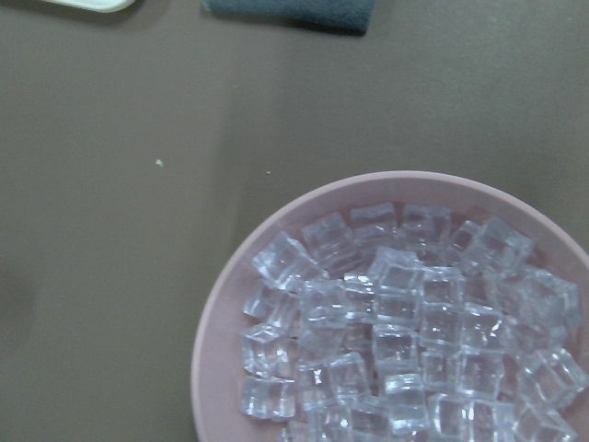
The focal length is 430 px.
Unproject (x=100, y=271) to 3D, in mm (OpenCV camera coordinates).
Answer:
(-150, 40, 328)

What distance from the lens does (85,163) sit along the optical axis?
0.332 m

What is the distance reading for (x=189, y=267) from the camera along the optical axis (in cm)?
31.6

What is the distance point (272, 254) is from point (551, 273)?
0.143 meters

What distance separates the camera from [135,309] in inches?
12.72

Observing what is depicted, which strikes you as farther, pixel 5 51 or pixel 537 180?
pixel 5 51

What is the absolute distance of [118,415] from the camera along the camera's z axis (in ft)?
1.064

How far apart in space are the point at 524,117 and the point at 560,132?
0.97 inches

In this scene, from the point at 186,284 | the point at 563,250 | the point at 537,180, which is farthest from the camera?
the point at 186,284

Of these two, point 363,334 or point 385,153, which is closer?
point 363,334

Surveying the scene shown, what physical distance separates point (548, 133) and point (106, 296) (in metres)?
0.335

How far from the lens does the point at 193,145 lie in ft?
1.041

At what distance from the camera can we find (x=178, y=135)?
1.048 feet

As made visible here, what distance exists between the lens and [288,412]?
24.7 cm

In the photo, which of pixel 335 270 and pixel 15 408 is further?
pixel 15 408

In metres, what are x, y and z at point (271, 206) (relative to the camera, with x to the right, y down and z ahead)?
(-0.017, -0.009, 0.308)

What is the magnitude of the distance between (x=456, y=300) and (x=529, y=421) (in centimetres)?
7.0

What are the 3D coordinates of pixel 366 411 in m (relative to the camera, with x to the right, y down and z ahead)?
(0.041, 0.110, 0.244)

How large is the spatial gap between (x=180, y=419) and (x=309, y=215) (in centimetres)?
19.8

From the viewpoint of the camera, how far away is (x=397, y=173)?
215mm

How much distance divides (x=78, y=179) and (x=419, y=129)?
0.259 m

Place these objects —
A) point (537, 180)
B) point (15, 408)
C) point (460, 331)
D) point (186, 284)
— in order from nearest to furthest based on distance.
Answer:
1. point (460, 331)
2. point (537, 180)
3. point (186, 284)
4. point (15, 408)

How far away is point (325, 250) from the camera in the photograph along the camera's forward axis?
0.805 feet
